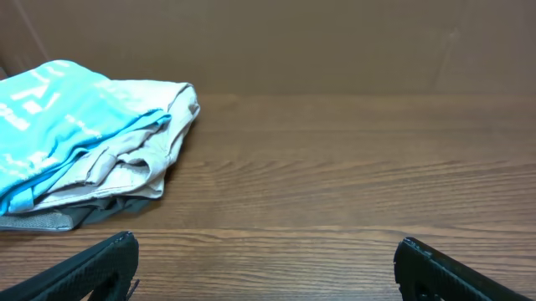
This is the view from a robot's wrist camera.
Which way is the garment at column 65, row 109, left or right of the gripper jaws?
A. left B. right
A.
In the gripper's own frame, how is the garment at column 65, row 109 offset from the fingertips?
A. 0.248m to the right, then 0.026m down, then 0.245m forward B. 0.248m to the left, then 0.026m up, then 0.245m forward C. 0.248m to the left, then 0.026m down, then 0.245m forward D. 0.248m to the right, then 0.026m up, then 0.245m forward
C.
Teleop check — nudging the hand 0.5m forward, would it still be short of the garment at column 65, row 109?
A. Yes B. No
B.
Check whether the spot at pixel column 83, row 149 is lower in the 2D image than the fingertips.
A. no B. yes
A.
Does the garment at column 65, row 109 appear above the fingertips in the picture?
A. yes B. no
A.
